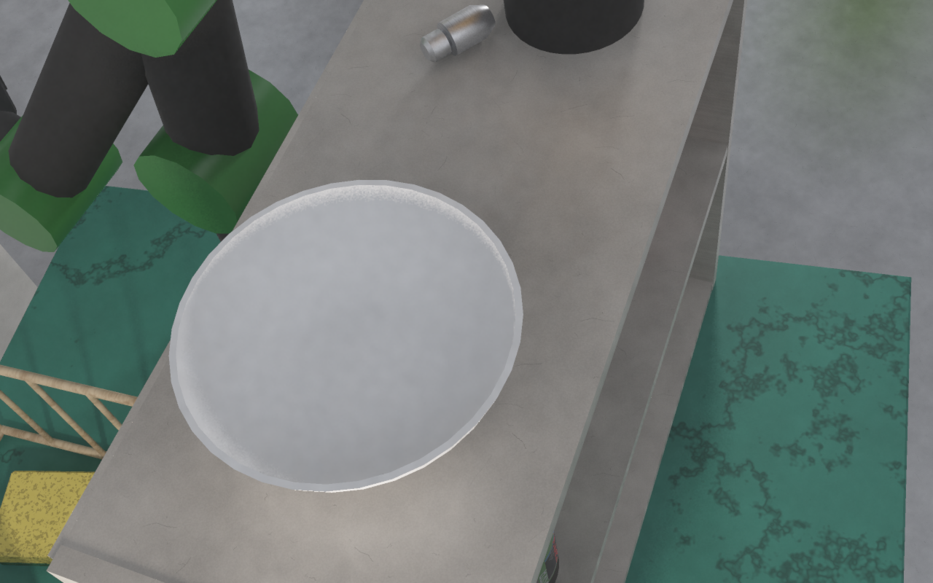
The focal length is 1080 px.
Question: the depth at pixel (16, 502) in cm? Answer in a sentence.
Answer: It's roughly 85.6 centimeters from the lens.

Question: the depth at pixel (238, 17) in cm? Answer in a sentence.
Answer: It's roughly 231.7 centimeters from the lens.

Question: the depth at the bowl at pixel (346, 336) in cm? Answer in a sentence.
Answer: It's roughly 48.9 centimeters from the lens.

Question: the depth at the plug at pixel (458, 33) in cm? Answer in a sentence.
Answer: It's roughly 56.5 centimeters from the lens.

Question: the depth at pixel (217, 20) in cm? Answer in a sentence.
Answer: It's roughly 66.3 centimeters from the lens.

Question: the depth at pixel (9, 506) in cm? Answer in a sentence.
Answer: It's roughly 85.4 centimeters from the lens.

